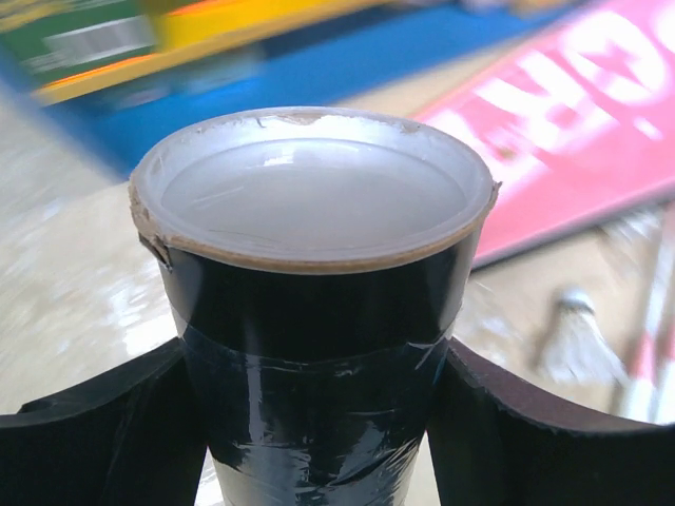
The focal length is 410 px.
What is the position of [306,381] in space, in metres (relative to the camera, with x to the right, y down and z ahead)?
(-0.008, 0.026, 0.085)

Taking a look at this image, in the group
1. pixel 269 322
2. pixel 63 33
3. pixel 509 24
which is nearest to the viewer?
pixel 269 322

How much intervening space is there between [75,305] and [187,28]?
9.53 inches

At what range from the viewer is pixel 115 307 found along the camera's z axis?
0.343 meters

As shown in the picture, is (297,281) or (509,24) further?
(509,24)

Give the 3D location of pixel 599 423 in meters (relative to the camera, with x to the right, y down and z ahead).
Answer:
(0.039, 0.026, 0.063)

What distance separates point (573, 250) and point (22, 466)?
450 mm

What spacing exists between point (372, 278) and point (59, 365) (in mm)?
357

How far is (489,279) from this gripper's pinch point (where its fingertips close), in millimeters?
286

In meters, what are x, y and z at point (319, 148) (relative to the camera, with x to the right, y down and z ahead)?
(-0.007, -0.031, 0.116)

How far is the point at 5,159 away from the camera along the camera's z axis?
0.346 metres

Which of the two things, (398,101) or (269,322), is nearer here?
(269,322)

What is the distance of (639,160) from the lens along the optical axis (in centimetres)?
38.3

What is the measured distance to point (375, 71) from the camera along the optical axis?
15.46 inches

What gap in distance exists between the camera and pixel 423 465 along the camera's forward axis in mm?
364

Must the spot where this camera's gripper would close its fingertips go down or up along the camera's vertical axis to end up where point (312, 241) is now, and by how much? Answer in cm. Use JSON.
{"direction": "up", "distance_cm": 2.8}

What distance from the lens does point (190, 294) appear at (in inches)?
3.41

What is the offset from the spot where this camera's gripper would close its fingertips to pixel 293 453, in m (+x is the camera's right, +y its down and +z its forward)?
(-0.003, 0.020, -0.055)

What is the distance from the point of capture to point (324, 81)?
0.384m

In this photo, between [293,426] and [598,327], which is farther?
[598,327]

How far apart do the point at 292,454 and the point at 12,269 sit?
1.179 ft

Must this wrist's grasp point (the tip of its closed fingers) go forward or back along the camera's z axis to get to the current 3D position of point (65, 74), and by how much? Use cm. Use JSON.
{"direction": "forward", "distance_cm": 7.5}

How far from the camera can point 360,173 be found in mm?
110

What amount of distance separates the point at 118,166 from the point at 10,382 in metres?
0.195

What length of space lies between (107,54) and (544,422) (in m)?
0.258

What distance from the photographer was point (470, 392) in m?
0.084

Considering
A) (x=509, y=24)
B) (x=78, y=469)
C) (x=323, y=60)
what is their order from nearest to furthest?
(x=78, y=469)
(x=323, y=60)
(x=509, y=24)
